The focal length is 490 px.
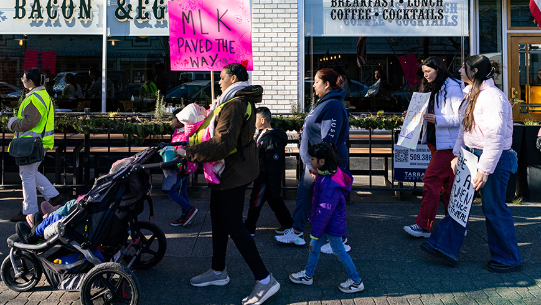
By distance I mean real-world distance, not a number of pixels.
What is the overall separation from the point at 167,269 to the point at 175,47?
3211 millimetres

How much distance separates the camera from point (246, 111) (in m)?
3.89

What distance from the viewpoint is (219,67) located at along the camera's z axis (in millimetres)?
6492

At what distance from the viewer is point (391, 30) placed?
32.7 feet

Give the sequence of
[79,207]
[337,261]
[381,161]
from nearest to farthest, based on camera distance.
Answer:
1. [79,207]
2. [337,261]
3. [381,161]

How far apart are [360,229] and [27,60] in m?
8.25

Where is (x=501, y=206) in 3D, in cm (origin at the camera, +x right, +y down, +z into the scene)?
(210, 49, 447)

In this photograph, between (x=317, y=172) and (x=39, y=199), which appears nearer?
(x=317, y=172)

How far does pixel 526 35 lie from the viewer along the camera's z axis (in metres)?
10.2

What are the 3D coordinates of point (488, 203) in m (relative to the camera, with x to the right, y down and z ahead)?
(1.99, 0.46, 4.48)

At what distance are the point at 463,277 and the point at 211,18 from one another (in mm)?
4419

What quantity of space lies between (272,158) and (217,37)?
2152 mm

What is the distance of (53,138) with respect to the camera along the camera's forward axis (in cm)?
605

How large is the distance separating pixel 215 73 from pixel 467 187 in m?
6.64

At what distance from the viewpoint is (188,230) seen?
19.0ft

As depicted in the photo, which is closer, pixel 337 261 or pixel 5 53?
pixel 337 261

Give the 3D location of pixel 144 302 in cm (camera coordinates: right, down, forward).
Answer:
(-101, 121, 394)

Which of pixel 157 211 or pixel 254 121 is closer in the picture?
pixel 254 121

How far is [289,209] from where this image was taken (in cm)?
680

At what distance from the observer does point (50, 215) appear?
4065mm

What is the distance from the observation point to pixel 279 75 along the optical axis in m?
9.75

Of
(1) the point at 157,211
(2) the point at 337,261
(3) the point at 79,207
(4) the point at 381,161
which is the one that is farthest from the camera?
(4) the point at 381,161

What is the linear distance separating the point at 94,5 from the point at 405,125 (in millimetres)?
7462
